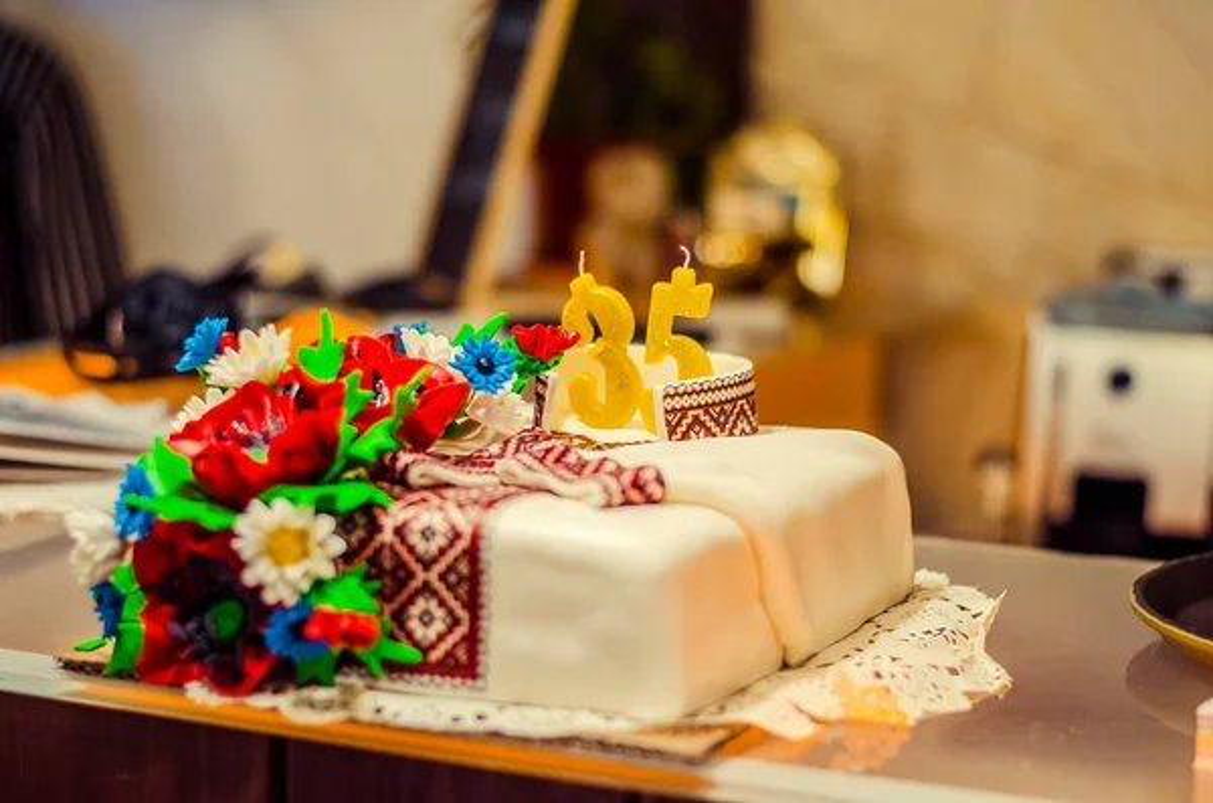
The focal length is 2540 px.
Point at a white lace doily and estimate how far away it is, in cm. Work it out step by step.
Pixel: (781, 704)
Edges: (193, 698), (993, 662)
Apparent span = √((993 - 193)² + (698 - 662)²) = 801 px
Actual span ≈ 32.7 cm
Depth = focal length × actual span / apparent span = 2540 × 32.7 / 801 = 103.7 cm
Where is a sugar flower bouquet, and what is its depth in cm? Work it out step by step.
Pixel: (284, 494)
Edges: (110, 660), (502, 316)
Apparent span = √((502 - 110)² + (660 - 316)²) = 522 px
Actual span ≈ 21.2 cm
Depth = focal length × actual span / apparent span = 2540 × 21.2 / 522 = 103.2 cm
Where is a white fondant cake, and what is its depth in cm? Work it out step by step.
Pixel: (490, 526)
Edges: (83, 520), (908, 532)
Apparent span = √((908 - 83)² + (532 - 520)²) = 825 px
Actual span ≈ 33.5 cm
Depth = focal length × actual span / apparent span = 2540 × 33.5 / 825 = 103.1 cm
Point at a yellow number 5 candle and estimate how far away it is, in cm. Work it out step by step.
Pixel: (664, 334)
Edges: (651, 429), (688, 251)
Apparent span = √((688 - 651)² + (429 - 251)²) = 182 px
Actual span ≈ 8.3 cm
Depth = focal length × actual span / apparent span = 2540 × 8.3 / 182 = 115.8 cm
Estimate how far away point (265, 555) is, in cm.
100.5
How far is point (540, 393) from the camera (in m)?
1.17
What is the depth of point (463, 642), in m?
1.01
